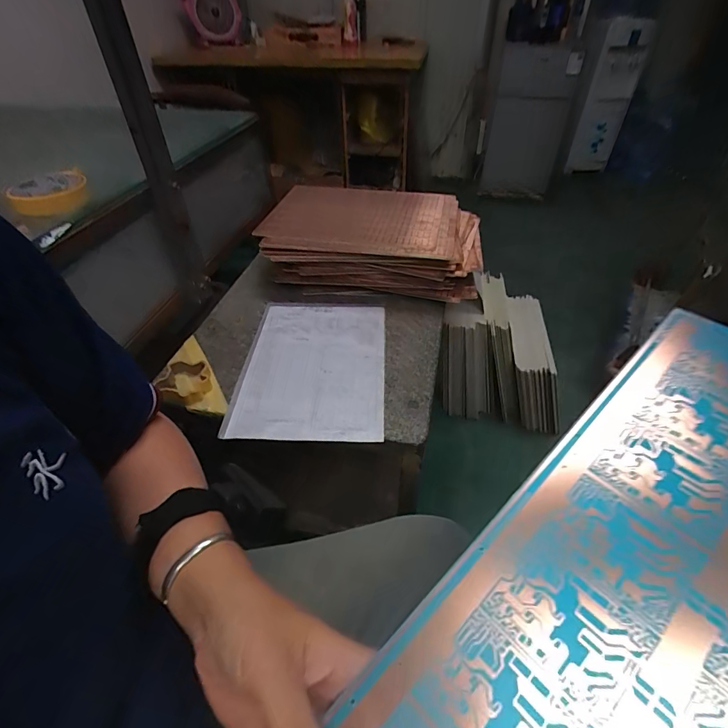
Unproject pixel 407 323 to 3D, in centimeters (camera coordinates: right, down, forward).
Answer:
(7.8, -7.2, 72.4)

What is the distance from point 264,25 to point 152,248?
2.16 meters

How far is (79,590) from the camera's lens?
0.22 metres

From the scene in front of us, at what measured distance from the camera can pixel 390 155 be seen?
200.2 cm

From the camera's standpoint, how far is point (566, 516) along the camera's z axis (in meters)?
0.24

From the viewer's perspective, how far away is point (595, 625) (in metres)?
0.21

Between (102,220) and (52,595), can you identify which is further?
(102,220)

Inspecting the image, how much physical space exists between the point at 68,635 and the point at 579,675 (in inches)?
10.20

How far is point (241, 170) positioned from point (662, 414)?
2.554ft

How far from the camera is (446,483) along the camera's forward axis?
1.25m

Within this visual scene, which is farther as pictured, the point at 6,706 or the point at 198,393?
the point at 198,393

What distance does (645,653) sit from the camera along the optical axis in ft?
0.64

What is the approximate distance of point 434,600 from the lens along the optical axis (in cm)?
22.3

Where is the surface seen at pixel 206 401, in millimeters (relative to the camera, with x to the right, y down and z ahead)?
(-226, 54, 588)

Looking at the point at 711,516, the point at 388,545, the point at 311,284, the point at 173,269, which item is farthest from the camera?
the point at 311,284

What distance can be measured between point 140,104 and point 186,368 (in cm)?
34.6

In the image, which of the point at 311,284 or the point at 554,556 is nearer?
the point at 554,556

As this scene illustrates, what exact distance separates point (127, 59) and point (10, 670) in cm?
59.5

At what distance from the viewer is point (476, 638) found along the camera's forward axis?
21.0 cm

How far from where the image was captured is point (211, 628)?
0.750 ft

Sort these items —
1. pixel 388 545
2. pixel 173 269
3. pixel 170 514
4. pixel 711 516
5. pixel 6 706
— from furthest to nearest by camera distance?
pixel 173 269
pixel 388 545
pixel 170 514
pixel 711 516
pixel 6 706

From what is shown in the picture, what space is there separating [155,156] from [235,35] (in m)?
1.86

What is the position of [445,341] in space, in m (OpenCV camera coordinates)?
(0.212, -0.059, 1.062)
